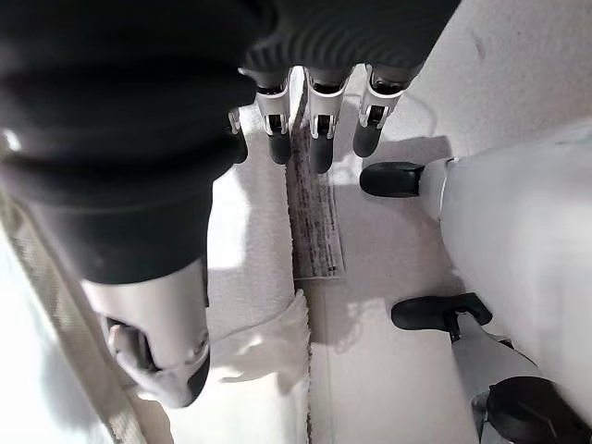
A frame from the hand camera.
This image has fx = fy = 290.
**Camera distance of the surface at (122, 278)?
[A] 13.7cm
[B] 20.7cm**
A

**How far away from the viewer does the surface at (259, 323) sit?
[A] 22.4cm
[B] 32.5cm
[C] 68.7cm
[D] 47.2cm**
D

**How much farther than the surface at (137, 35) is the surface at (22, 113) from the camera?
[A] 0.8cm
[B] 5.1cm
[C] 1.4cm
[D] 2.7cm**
D

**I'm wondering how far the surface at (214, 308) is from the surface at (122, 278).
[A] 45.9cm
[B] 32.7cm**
B

